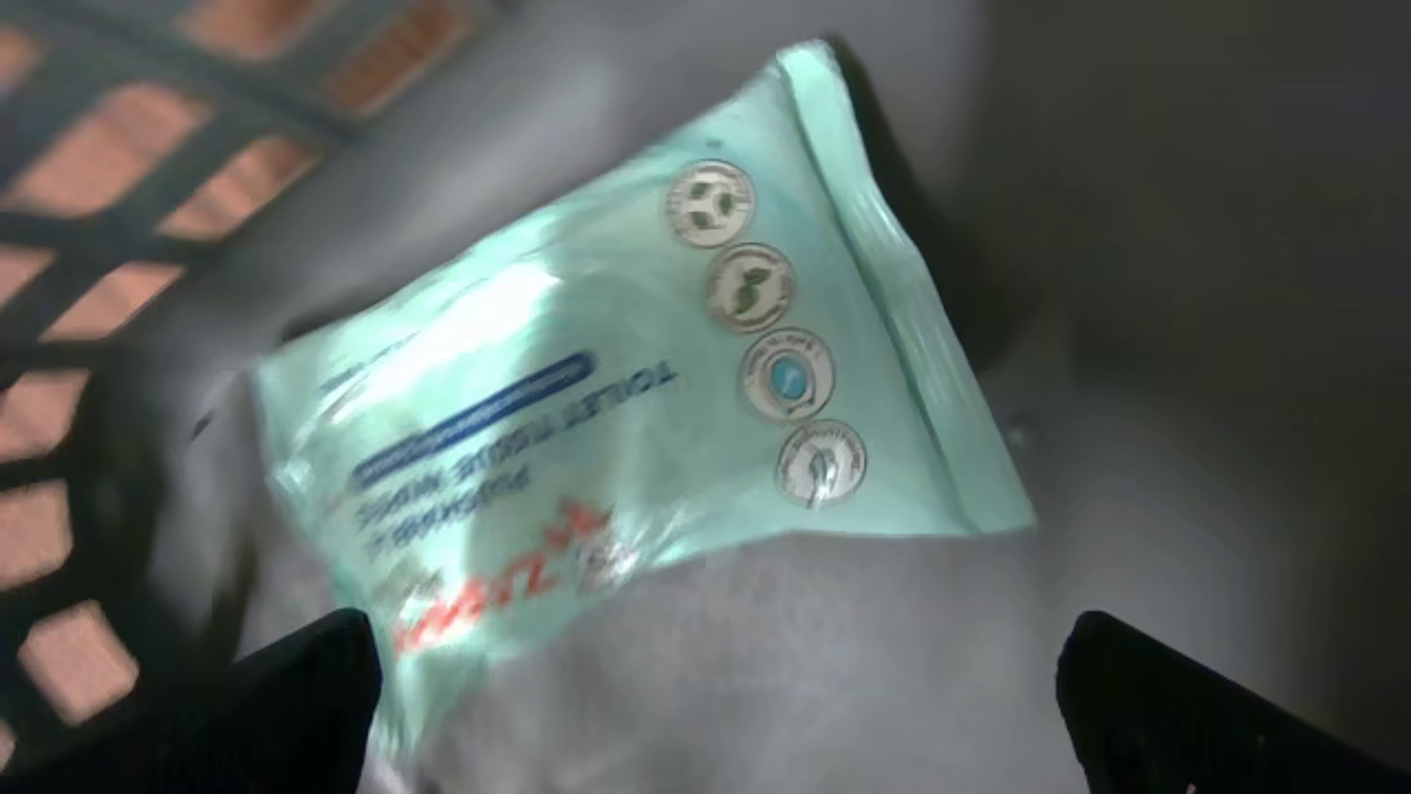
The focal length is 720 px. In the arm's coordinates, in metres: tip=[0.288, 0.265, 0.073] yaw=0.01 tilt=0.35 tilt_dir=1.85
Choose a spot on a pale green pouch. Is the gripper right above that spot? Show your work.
Pale green pouch: pixel (664, 384)
Spot straight below the gripper: (731, 530)
Error right in the picture: about -0.010 m
Error up in the picture: about 0.033 m
Picture right, in the arm's axes = (cos(yaw), sin(yaw)) = (cos(0.01), sin(0.01)) = (1.000, 0.010)
Picture up, in the arm's axes = (-sin(yaw), cos(yaw)) = (-0.010, 1.000)
Move = error right * picture right + error up * picture up = -0.010 * (1.000, 0.010) + 0.033 * (-0.010, 1.000) = (-0.010, 0.033) m
New position = tip + move = (0.288, 0.265) + (-0.010, 0.033) = (0.278, 0.298) m
Distance to move = sqrt((-0.010)^2 + 0.033^2) = 0.034 m
Lined up (within 0.02 m)? 0.034 >= 0.02, so no
